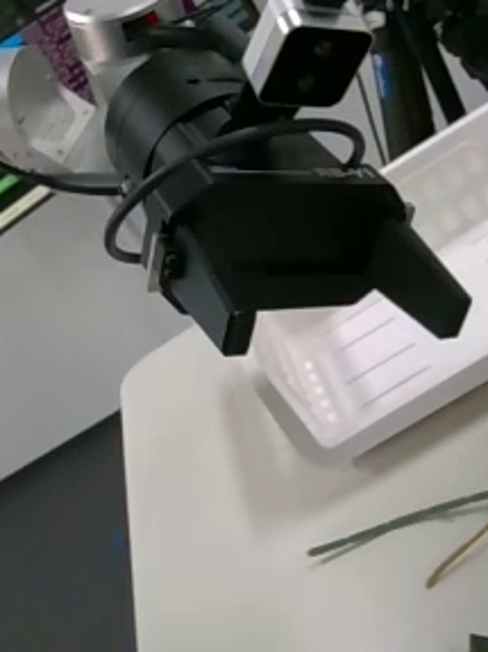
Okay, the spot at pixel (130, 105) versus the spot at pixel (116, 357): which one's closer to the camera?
The closer one is the spot at pixel (130, 105).

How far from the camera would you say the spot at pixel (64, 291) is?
Looks like 100.5 in.

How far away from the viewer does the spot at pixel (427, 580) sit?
Approximately 23.7 in.

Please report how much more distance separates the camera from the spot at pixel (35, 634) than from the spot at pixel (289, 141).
66.8 in behind.

